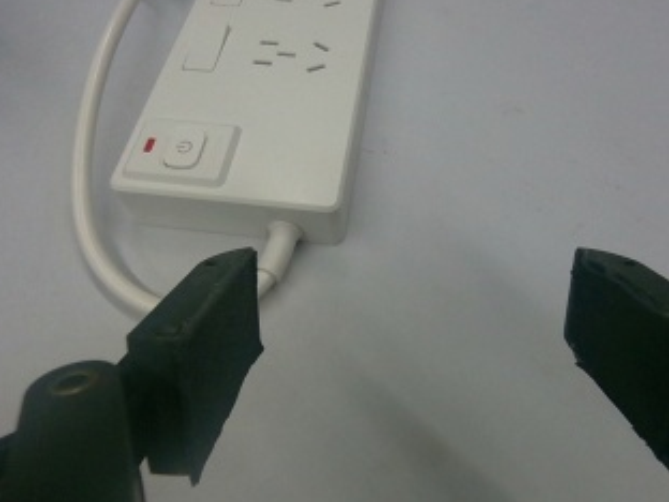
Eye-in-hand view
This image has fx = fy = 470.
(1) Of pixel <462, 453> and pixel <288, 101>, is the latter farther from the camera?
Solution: yes
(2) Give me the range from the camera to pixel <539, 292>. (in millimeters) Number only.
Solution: 170
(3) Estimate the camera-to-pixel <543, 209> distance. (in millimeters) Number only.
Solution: 187
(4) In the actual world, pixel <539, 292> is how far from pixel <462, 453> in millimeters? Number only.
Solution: 65
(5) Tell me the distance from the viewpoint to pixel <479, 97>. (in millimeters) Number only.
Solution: 218
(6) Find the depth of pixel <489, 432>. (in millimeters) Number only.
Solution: 149
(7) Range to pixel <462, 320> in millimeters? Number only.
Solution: 167
